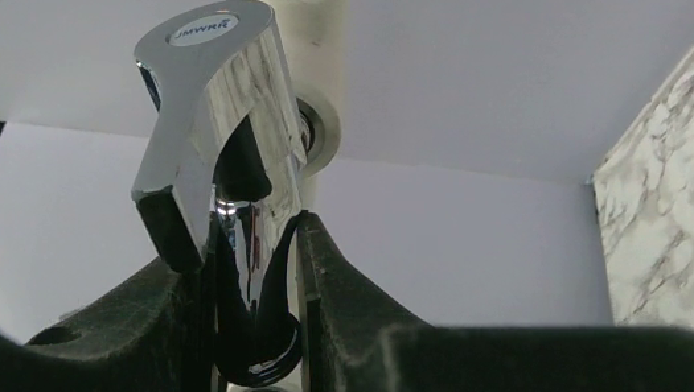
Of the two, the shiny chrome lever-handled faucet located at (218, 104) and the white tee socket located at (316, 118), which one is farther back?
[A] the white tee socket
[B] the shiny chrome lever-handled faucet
[A]
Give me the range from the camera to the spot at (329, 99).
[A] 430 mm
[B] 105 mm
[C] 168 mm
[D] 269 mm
[C]
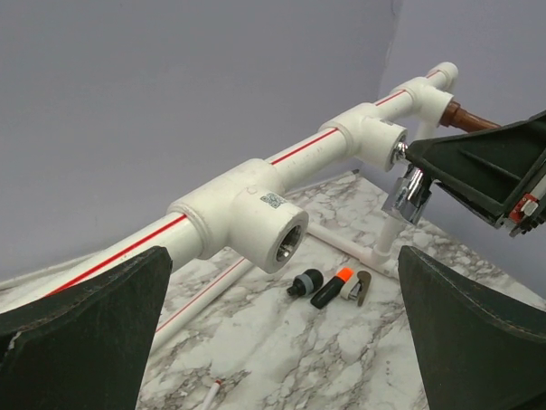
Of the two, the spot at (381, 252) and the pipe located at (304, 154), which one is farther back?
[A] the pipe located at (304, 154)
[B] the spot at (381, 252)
[B]
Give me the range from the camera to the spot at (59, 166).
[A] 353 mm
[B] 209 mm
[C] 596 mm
[C]
